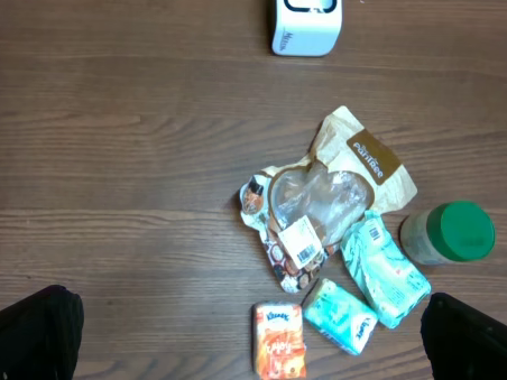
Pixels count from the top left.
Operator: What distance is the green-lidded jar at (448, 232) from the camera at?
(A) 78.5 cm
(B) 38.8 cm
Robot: B
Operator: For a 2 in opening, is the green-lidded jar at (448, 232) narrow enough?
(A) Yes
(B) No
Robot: B
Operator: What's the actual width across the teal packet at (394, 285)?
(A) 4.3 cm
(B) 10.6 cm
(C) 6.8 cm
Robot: C
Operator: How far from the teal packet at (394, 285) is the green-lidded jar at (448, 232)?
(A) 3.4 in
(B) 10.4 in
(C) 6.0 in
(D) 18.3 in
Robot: A
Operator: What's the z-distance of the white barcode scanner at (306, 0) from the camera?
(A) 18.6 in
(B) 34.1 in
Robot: A
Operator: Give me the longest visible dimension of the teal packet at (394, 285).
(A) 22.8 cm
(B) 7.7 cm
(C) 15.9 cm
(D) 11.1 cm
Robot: D
